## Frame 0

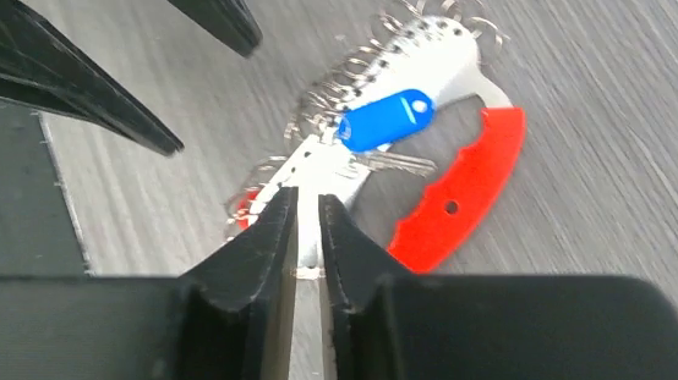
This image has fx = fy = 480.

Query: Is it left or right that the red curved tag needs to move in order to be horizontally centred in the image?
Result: left
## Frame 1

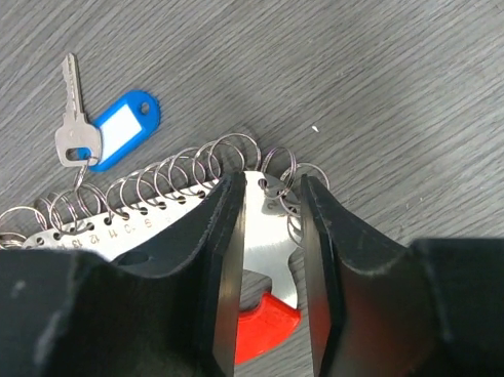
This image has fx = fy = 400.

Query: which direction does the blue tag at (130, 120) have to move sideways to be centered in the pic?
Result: right
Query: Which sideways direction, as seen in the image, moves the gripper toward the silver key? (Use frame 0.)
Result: right
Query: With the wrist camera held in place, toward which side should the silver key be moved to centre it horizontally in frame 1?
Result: right
